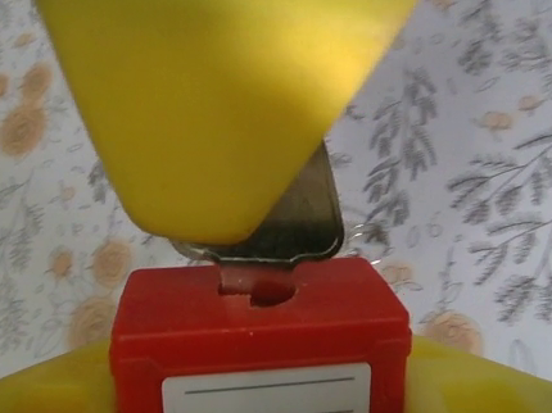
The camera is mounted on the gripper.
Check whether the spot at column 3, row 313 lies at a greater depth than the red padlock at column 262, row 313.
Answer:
yes
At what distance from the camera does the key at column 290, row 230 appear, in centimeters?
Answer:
approximately 7.8 centimeters
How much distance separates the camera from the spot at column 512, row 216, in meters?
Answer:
approximately 0.255 meters
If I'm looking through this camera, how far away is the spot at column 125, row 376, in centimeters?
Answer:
approximately 6.3 centimeters
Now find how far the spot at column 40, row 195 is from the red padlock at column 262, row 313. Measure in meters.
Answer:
approximately 0.325 meters
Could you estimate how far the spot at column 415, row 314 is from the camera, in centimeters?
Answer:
approximately 25.4 centimeters
